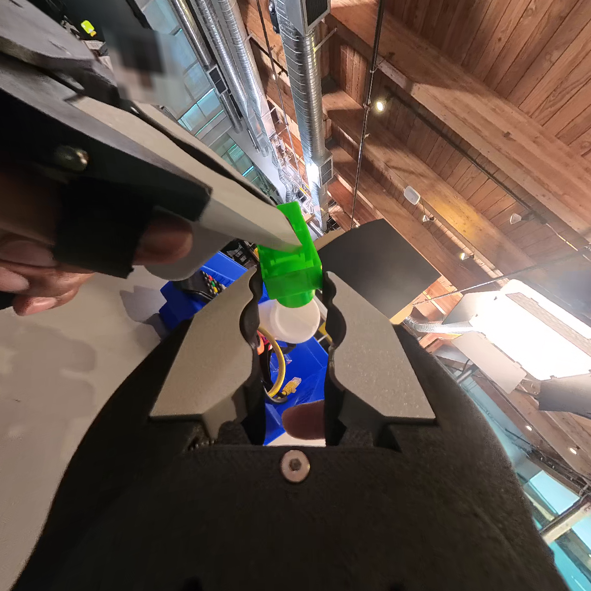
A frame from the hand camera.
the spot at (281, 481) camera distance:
4.8 cm
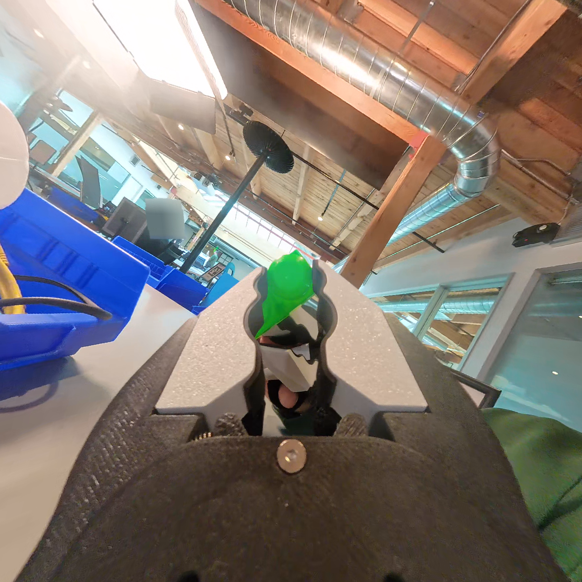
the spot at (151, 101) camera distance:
65.1 cm
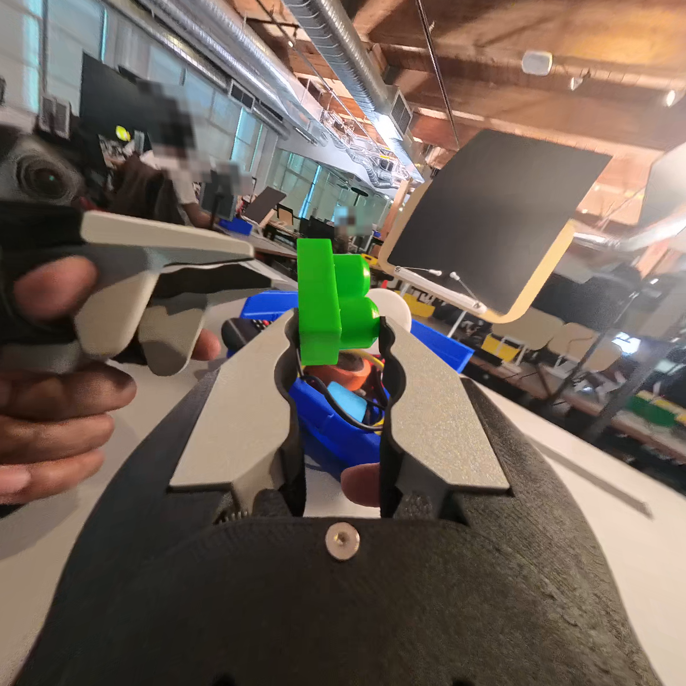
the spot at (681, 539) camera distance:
38.2 cm
